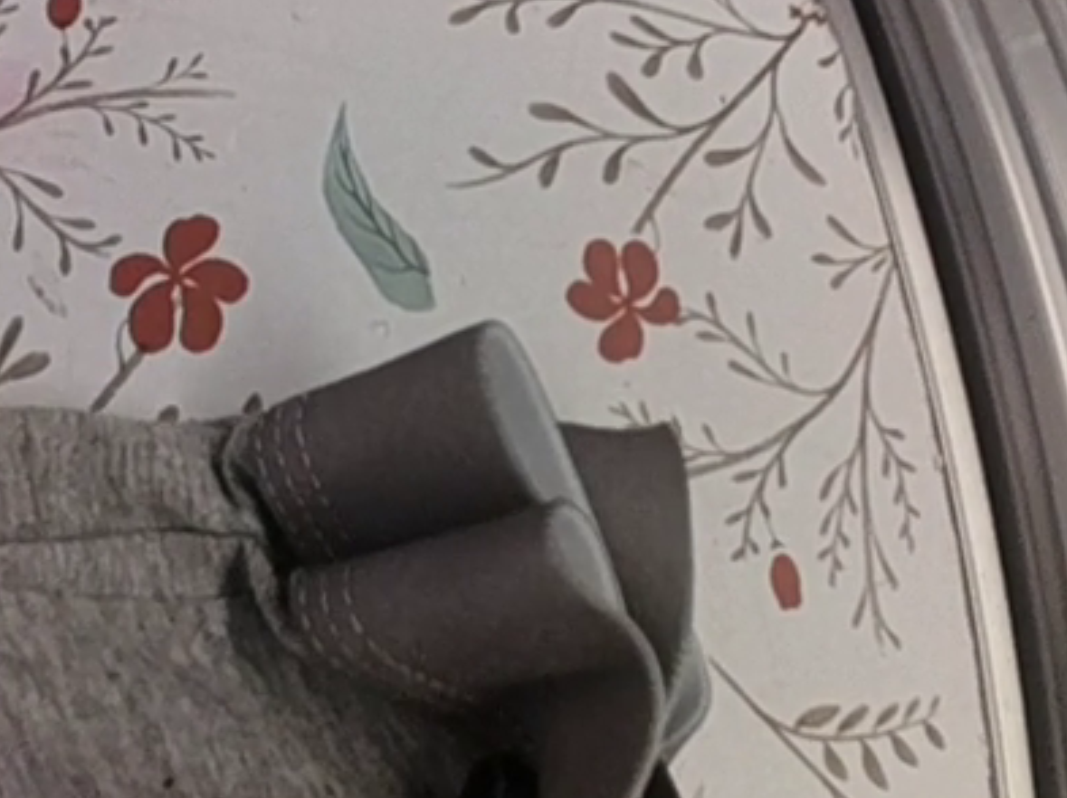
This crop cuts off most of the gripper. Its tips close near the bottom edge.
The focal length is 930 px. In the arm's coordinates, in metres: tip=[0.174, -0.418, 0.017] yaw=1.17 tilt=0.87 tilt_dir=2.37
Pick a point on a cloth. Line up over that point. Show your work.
Cloth: pixel (88, 698)
Going straight down, the gripper lands at: (518, 776)
Error right in the picture ≈ -0.051 m
Error up in the picture ≈ 0.009 m
Picture right, in the arm's axes = (cos(yaw), sin(yaw)) = (cos(1.17), sin(1.17)) = (0.390, 0.921)
Picture up, in the arm's axes = (-sin(yaw), cos(yaw)) = (-0.921, 0.390)
Move = error right · picture right + error up · picture up = -0.051 · (0.390, 0.921) + 0.009 · (-0.921, 0.390) = (-0.028, -0.043) m
Goal = tip + move = (0.174, -0.418) + (-0.028, -0.043) = (0.146, -0.461) m
Length of the move = √((-0.028)² + (-0.043)²) = 0.051 m
Lined up already (within 0.02 m)? 0.051 ≥ 0.02, so no
